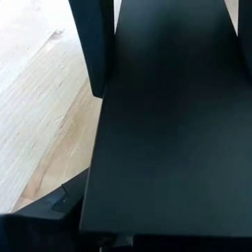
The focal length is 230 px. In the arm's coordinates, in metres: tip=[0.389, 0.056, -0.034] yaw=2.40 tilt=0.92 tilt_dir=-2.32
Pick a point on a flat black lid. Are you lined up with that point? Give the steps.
Flat black lid: at (186, 141)
Where the gripper would land if lowered vertically: (167, 167)
Error right in the picture ~ 0.002 m
Error up in the picture ~ -0.009 m (measured parallel to the ground, though from here the point appears above the landing spot)
Picture right, in the arm's axes = (cos(yaw), sin(yaw)) = (cos(2.40), sin(2.40)) = (-0.737, 0.675)
Picture up, in the arm's axes = (-sin(yaw), cos(yaw)) = (-0.675, -0.737)
Move = error right * picture right + error up * picture up = 0.002 * (-0.737, 0.675) + (-0.009) * (-0.675, -0.737) = (0.005, 0.008) m
New position = tip + move = (0.389, 0.056) + (0.005, 0.008) = (0.394, 0.064) m
Distance to move = sqrt(0.005**2 + 0.008**2) = 0.009 m
Lined up (within 0.02 m)? 0.009 < 0.02, so yes
